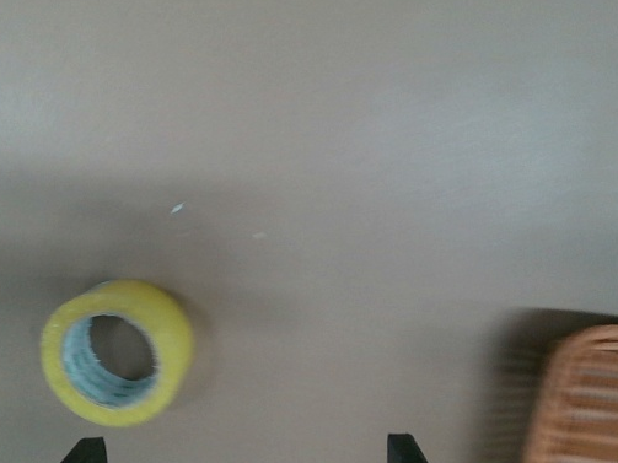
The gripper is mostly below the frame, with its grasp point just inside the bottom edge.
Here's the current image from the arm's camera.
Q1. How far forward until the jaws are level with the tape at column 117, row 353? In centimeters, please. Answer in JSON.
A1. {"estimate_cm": 23.4}

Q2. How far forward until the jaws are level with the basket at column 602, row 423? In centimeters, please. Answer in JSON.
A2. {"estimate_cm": 21.8}

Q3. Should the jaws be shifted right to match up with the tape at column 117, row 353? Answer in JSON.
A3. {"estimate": false}

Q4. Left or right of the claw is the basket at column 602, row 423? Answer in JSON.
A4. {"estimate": "right"}

